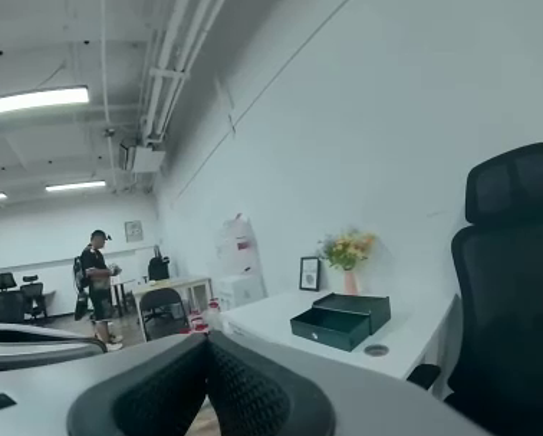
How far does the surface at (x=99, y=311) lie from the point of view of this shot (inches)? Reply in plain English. About 82.0 in.
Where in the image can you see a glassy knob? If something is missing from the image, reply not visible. not visible
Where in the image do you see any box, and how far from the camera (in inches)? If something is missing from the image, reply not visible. (x=339, y=323), 29.4 in
